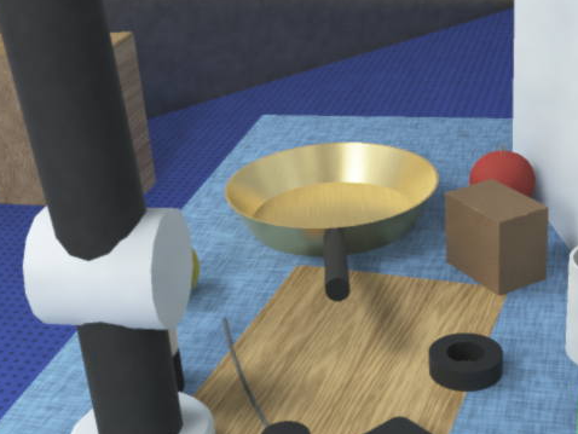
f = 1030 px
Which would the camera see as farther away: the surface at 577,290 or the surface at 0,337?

the surface at 0,337

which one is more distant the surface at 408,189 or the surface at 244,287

the surface at 408,189

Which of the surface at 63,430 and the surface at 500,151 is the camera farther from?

the surface at 500,151

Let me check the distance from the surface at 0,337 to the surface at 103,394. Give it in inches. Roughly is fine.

approximately 79 inches

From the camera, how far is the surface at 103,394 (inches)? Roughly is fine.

approximately 29 inches

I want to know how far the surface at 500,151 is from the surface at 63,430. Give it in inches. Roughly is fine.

approximately 23 inches

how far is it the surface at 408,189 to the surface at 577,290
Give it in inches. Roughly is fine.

approximately 15 inches

